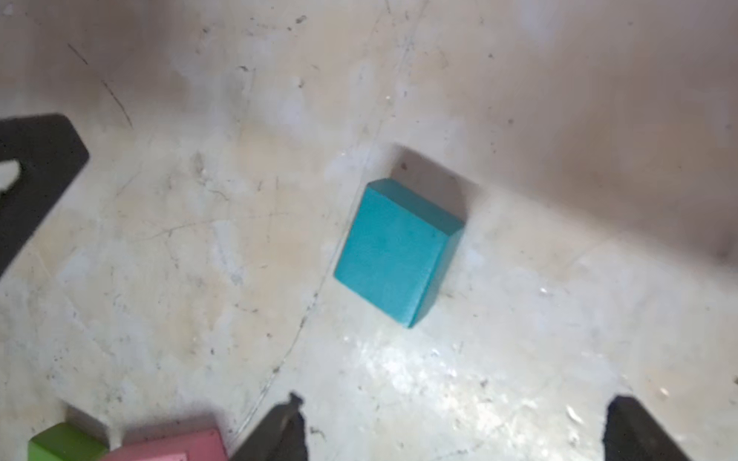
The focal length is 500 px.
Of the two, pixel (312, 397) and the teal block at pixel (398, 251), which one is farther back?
pixel (312, 397)
